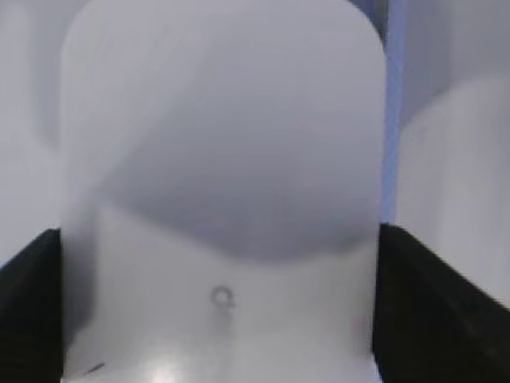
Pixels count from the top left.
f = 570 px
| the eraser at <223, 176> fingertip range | 2.4 centimeters. |
